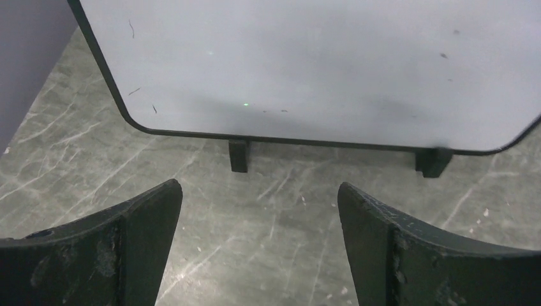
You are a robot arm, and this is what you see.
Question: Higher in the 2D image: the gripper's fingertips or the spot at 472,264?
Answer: In the 2D image, the gripper's fingertips appear higher than the spot at 472,264.

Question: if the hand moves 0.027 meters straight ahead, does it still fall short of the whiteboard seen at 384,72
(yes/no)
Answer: yes

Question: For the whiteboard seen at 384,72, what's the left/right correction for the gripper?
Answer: Approximately 3.0 inches to the right.

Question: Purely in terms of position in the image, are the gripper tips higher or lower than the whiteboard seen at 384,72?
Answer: In the image, the gripper tips appear lower than the whiteboard seen at 384,72.

